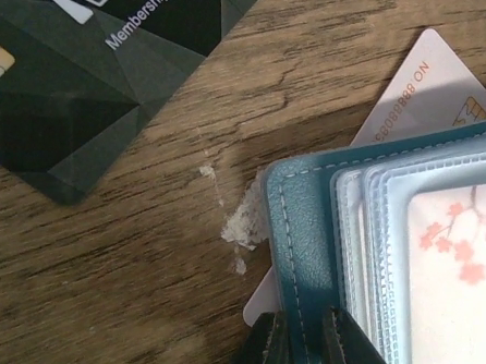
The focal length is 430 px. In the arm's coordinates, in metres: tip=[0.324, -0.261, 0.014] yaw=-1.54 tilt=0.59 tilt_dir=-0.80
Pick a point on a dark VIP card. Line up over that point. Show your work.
Dark VIP card: pixel (84, 15)
Where the gripper would land: (305, 335)
Offset right in the picture ~ -0.042 m
Offset up in the picture ~ 0.065 m
Picture right, in the arm's axes = (cos(yaw), sin(yaw)) = (cos(-1.54), sin(-1.54)) = (0.031, -1.000)
Picture up, in the arm's axes = (-sin(yaw), cos(yaw)) = (1.000, 0.031)
Move = offset right * picture right + offset up * picture up = -0.042 * (0.031, -1.000) + 0.065 * (1.000, 0.031) = (0.064, 0.044) m
New position = tip + move = (0.324, -0.261) + (0.064, 0.044) = (0.388, -0.217) m
Distance to move = sqrt(0.064**2 + 0.044**2) = 0.078 m
Lined up before moving (within 0.02 m)? 0.078 >= 0.02, so no
